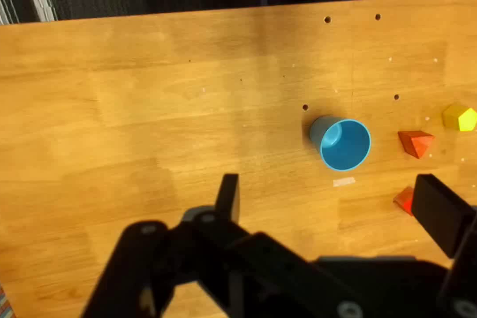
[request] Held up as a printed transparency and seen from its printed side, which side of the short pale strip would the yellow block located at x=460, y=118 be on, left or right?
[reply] right
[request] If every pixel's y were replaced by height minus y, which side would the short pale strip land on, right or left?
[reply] right
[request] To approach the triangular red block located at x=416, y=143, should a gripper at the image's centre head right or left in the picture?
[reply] right
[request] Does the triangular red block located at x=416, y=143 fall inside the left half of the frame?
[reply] no
